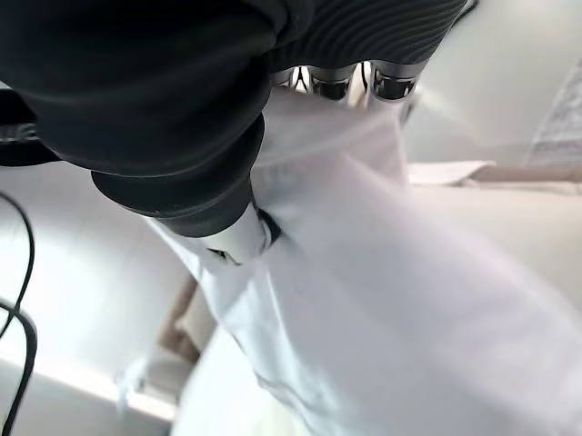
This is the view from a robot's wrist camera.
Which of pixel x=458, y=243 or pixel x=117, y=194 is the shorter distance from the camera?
Pixel x=117, y=194
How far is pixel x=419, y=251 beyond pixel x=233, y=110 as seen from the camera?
About 5.0 cm
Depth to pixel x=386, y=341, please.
About 11.5 cm
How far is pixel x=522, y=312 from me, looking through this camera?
About 11.8 cm
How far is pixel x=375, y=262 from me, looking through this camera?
About 11.3 cm
